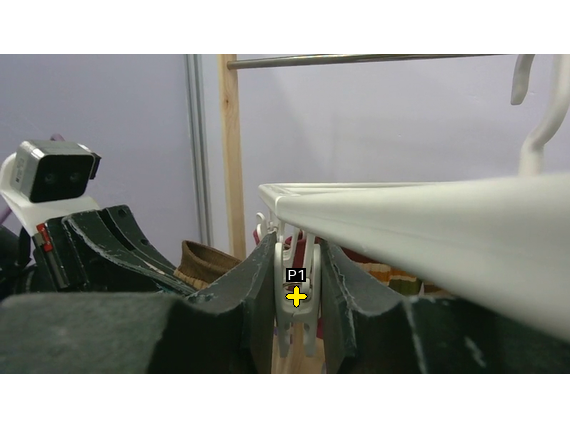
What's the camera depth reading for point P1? 12.7 cm
